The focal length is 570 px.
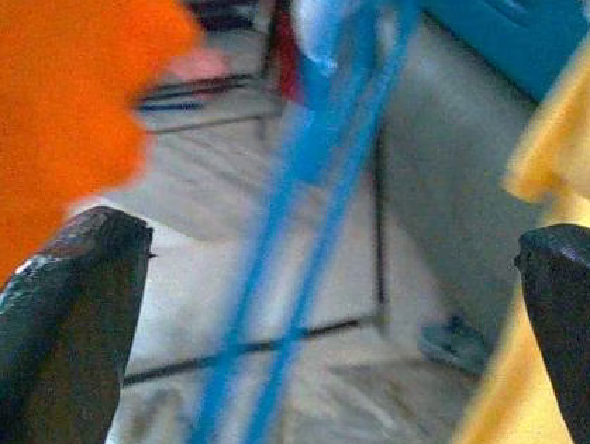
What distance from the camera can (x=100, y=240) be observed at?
3.13 inches

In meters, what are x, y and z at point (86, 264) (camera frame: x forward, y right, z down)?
(0.073, -0.027, 0.005)

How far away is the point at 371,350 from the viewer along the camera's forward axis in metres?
0.943

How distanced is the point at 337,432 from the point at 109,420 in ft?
2.706

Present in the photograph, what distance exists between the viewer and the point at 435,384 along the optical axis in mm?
907

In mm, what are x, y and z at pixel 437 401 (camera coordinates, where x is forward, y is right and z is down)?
(890, 218, 275)

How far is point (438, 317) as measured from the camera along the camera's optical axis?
98.9 centimetres

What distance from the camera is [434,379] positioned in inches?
35.93

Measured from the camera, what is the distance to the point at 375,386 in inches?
35.54

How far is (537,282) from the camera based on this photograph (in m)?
0.096

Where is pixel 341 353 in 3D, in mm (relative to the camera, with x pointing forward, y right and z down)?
(938, 75, 213)

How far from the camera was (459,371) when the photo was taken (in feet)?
3.030

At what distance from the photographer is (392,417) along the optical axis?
870 millimetres
